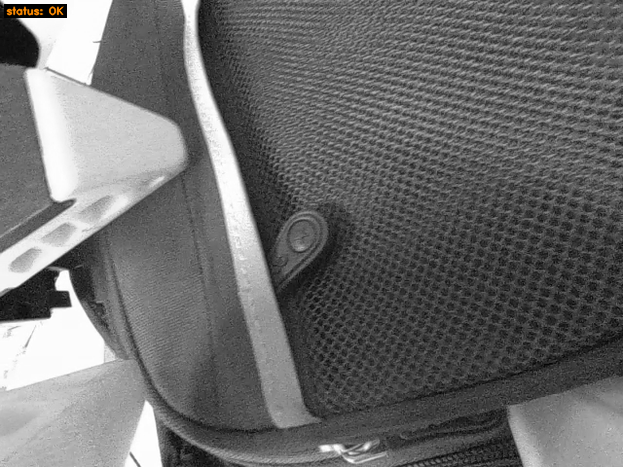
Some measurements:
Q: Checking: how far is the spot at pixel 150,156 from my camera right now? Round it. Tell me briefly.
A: Roughly 4 in.
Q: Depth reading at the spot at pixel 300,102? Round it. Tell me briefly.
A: About 4 in.
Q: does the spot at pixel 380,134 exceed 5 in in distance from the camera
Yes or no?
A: no
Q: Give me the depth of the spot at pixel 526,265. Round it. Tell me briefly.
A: I'd say 3 in.
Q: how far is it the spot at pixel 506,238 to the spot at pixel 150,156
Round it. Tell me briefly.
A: I get 4 in.
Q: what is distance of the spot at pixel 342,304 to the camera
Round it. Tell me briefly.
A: Somewhere near 3 in.
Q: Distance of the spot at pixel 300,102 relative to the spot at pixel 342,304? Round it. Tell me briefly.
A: Approximately 2 in.
